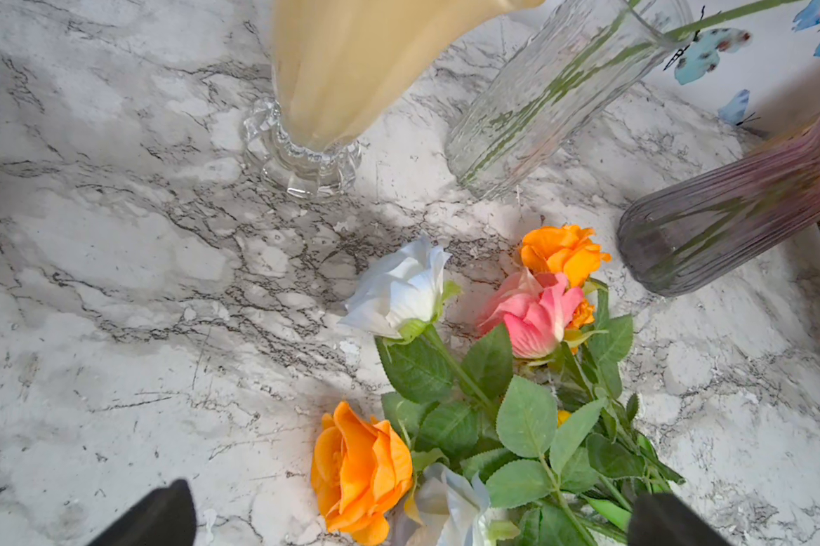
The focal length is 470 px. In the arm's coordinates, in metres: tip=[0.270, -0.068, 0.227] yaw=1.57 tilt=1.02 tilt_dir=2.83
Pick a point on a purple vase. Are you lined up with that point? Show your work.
Purple vase: pixel (752, 196)
Going straight down, the gripper lands at: (241, 507)
Offset right in the picture ≈ 0.348 m
Offset up in the picture ≈ 0.211 m
Picture right, in the arm's axes = (cos(yaw), sin(yaw)) = (cos(1.57), sin(1.57)) = (0.001, 1.000)
Picture up, in the arm's axes = (-sin(yaw), cos(yaw)) = (-1.000, 0.001)
Move = offset right × picture right + offset up × picture up = 0.348 × (0.001, 1.000) + 0.211 × (-1.000, 0.001) = (-0.211, 0.348) m
Target = tip + move = (0.270, -0.068) + (-0.211, 0.348) = (0.059, 0.280) m
Length of the move = √((-0.211)² + 0.348²) = 0.407 m
Lined up (within 0.02 m)? 0.407 ≥ 0.02, so no
